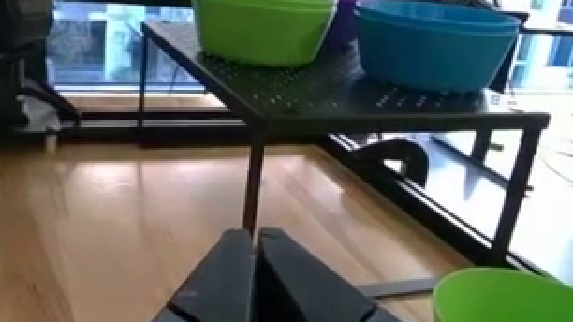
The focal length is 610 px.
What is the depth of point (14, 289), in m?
0.40
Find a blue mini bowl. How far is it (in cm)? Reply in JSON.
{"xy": [433, 43], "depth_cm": 42.5}
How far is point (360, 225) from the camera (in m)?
0.54
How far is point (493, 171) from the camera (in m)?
3.23
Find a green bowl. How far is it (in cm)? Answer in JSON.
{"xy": [257, 32], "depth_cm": 45.8}
